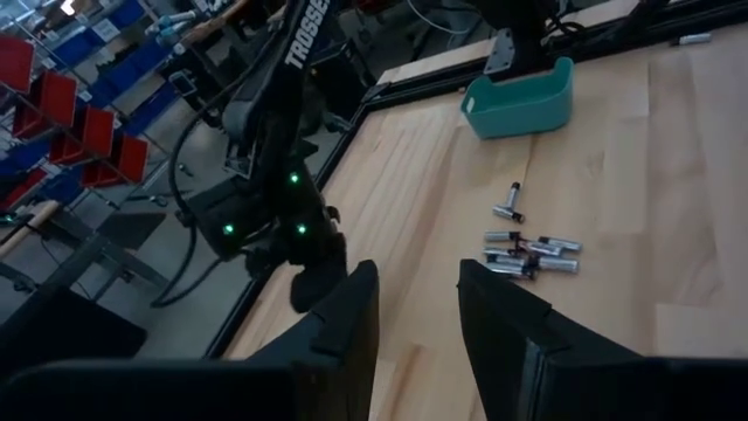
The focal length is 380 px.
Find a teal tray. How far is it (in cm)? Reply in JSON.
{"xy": [510, 109], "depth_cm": 52.8}
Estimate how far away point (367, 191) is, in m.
0.664
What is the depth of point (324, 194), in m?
0.731
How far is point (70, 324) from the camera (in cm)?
199.9
